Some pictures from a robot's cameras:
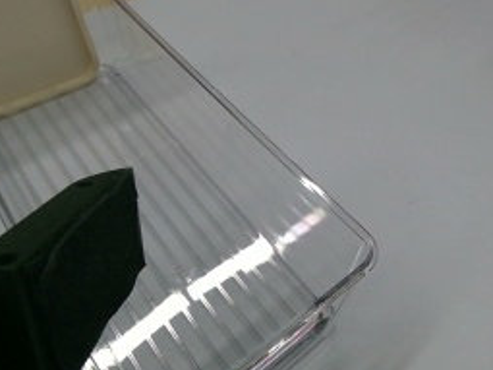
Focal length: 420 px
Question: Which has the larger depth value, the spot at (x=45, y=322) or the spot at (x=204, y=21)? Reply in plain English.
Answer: Out of the spot at (x=45, y=322) and the spot at (x=204, y=21), the one further from the camera is the spot at (x=204, y=21).

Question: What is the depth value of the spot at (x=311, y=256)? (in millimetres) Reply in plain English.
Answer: The picture puts the spot at (x=311, y=256) at a depth of 228 millimetres.

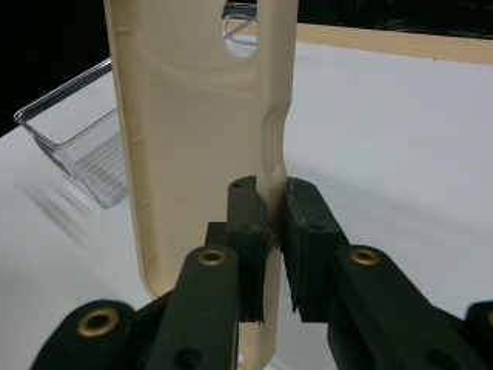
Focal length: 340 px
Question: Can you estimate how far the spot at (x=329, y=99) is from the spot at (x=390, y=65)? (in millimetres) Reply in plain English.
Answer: Straight-line distance, the spot at (x=390, y=65) to the spot at (x=329, y=99): 85 millimetres.

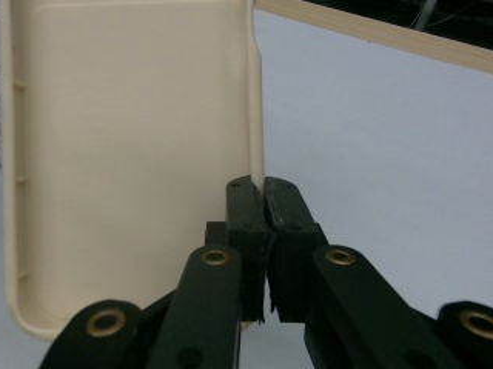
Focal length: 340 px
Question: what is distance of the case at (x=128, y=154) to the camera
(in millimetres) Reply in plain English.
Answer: The case at (x=128, y=154) appears at a camera distance of 94 millimetres.

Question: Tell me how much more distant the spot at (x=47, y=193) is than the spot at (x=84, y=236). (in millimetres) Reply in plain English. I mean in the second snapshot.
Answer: The offset in depth of the spot at (x=47, y=193) relative to the spot at (x=84, y=236) is 51 millimetres.

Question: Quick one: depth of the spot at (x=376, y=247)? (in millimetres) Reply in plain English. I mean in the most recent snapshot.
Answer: The spot at (x=376, y=247) appears at a camera distance of 205 millimetres.

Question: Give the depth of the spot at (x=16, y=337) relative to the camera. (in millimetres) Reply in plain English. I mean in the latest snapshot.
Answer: The distance from the camera to the spot at (x=16, y=337) comes out to 167 millimetres.

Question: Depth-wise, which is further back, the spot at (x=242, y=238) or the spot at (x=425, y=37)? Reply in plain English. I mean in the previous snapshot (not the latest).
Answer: Comparing how far the spot at (x=242, y=238) and the spot at (x=425, y=37) are from the camera, the farther is the spot at (x=425, y=37).

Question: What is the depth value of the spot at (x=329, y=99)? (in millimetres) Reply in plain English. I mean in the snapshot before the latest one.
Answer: The spot at (x=329, y=99) is at a depth of 336 millimetres.

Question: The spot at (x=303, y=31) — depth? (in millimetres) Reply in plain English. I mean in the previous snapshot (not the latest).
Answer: Measured from the camera, the spot at (x=303, y=31) is 497 millimetres away.

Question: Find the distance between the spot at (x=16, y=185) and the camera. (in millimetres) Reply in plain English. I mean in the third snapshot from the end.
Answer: The distance between the lens and the spot at (x=16, y=185) is 258 millimetres.

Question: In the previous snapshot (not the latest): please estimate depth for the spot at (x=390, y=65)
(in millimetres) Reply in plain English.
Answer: The spot at (x=390, y=65) appears at a camera distance of 357 millimetres.

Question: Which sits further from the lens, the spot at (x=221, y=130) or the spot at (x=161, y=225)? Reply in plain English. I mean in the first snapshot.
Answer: Ranking the spot at (x=161, y=225) and the spot at (x=221, y=130) by depth, the farther comes out as the spot at (x=221, y=130).

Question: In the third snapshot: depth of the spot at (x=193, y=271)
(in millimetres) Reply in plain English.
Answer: Relative to the camera, the spot at (x=193, y=271) sits at a depth of 60 millimetres.

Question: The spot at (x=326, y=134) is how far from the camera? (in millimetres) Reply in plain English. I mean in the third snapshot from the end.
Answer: The distance from the camera to the spot at (x=326, y=134) comes out to 285 millimetres.

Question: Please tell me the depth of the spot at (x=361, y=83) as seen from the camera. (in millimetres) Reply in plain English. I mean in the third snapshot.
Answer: In camera coordinates, the spot at (x=361, y=83) has a depth of 310 millimetres.

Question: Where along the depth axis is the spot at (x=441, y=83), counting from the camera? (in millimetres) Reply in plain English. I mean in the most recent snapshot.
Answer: The scene depth at the spot at (x=441, y=83) is 310 millimetres.

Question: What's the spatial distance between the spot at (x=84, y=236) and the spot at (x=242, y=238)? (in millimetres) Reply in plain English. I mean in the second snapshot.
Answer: The real-world distance between the spot at (x=84, y=236) and the spot at (x=242, y=238) is approximately 240 millimetres.

